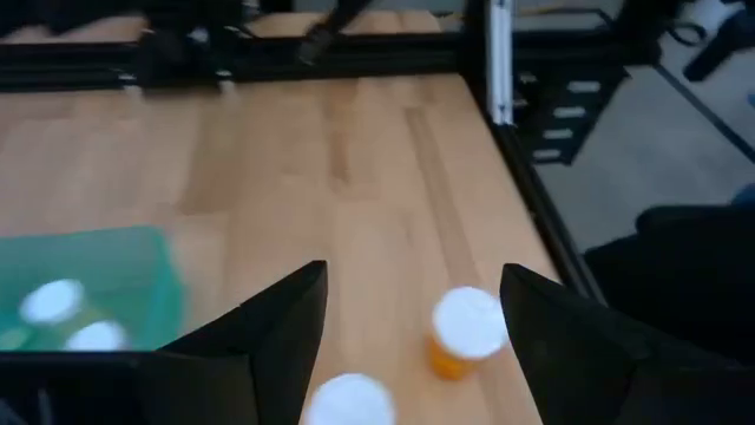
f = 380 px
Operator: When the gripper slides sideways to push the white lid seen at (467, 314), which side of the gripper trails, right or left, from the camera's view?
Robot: left
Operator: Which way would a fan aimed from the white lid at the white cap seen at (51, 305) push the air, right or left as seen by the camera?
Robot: left
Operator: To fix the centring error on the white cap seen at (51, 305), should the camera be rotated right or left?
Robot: left
